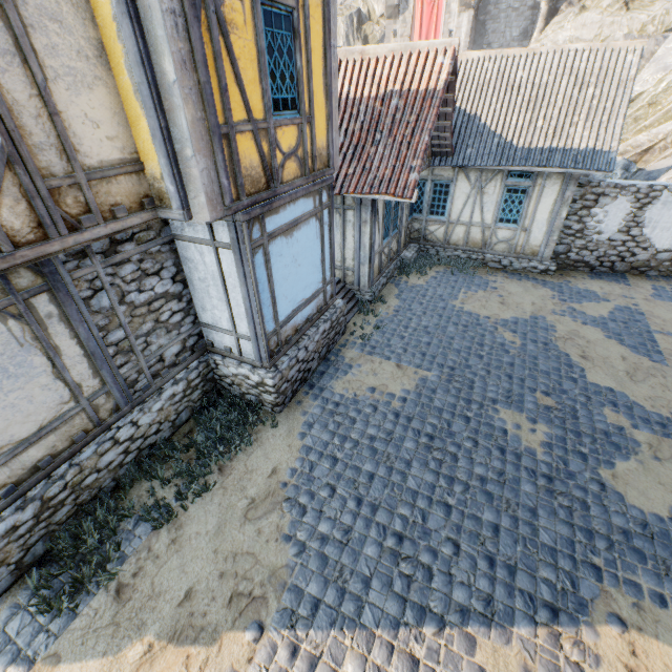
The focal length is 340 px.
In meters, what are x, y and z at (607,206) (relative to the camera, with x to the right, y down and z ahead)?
(8.77, -4.19, 10.86)

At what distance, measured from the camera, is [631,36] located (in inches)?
1013

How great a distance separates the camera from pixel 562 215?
36.4 ft

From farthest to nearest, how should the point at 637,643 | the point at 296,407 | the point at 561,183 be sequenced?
the point at 561,183 → the point at 296,407 → the point at 637,643

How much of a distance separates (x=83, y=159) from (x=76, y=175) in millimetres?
228

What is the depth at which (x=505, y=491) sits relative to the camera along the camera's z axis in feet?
18.1

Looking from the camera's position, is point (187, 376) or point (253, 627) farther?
point (187, 376)

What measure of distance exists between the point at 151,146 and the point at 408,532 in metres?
6.38

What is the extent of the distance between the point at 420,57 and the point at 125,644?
12.4 metres

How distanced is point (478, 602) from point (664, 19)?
41614 mm

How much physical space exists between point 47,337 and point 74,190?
1975mm

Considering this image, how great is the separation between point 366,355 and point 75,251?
6.08 m

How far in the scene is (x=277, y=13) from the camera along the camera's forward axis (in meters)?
4.75

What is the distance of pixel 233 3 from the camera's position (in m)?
4.07

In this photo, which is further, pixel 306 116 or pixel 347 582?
pixel 306 116

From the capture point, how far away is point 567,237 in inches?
457

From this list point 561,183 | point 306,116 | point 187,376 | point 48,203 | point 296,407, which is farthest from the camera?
point 561,183

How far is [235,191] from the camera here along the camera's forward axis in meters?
4.84

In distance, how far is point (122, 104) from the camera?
4047 millimetres

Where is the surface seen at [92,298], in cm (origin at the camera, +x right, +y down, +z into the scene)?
(-350, -54, 484)

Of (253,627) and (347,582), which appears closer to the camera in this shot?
(253,627)

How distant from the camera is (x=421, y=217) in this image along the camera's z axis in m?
13.0

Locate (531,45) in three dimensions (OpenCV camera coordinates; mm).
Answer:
(19870, -29459, 34094)
